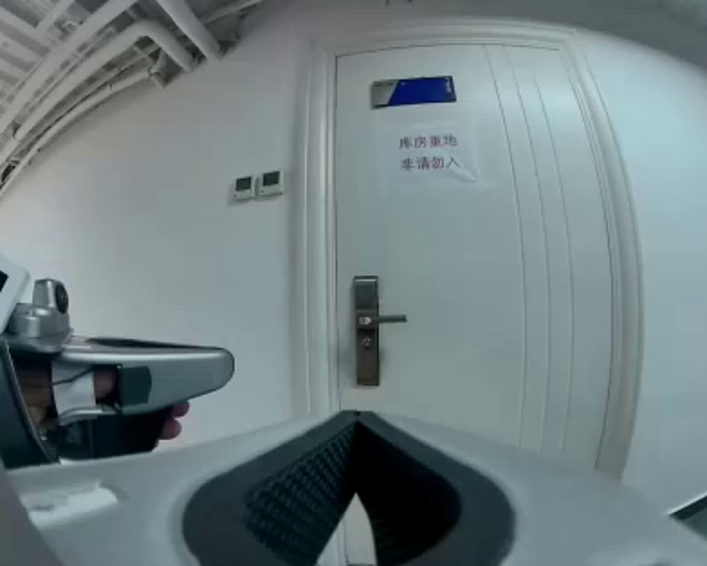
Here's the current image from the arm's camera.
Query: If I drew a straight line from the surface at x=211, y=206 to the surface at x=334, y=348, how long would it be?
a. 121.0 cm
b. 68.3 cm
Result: b. 68.3 cm
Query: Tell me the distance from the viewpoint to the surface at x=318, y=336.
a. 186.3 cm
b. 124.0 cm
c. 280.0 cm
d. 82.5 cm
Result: d. 82.5 cm
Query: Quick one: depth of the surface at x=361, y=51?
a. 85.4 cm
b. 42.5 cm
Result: a. 85.4 cm
